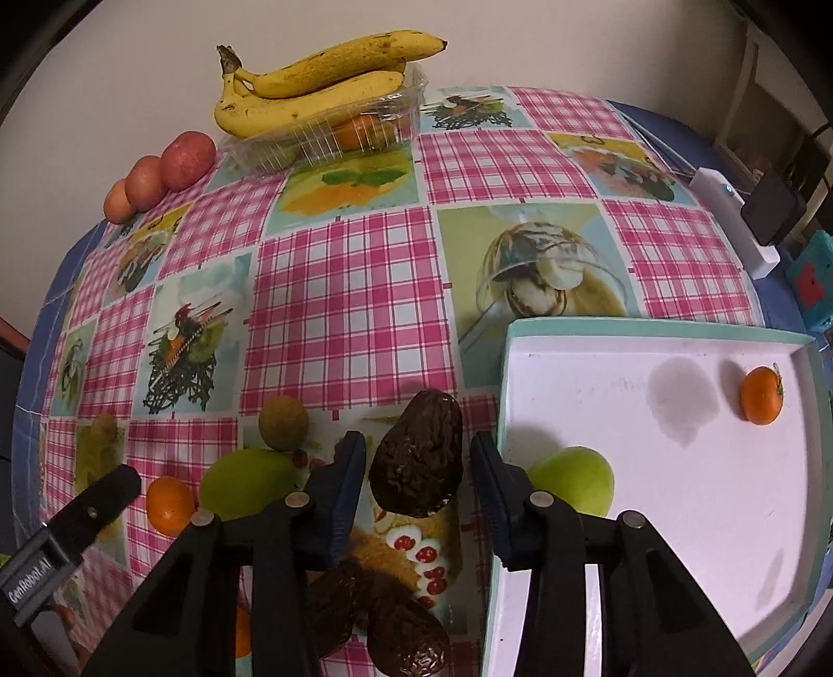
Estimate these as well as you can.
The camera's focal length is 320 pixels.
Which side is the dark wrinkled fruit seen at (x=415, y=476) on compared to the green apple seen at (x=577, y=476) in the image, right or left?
left
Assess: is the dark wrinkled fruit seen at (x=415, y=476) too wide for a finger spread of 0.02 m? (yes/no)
yes
